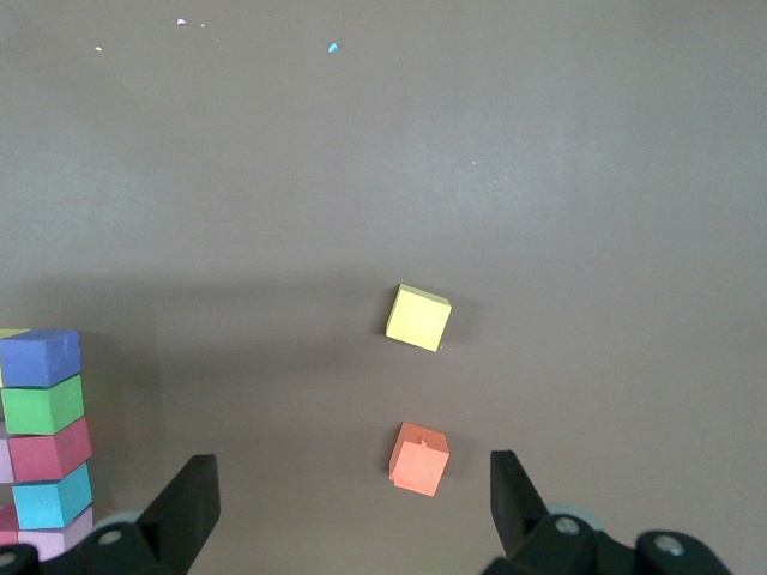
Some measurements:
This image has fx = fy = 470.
Left of the end effector or right of it, where's the red block at <420, 458>?
Right
Give the vertical distance between the gripper's pointing direction and the red block at <420, 458> in the hand-mounted camera view. No need to be exact.
Down by 20 cm
find the forward offset of the red block at <420, 458> from the fingertips along the tool axis
No need to be exact.
39 cm
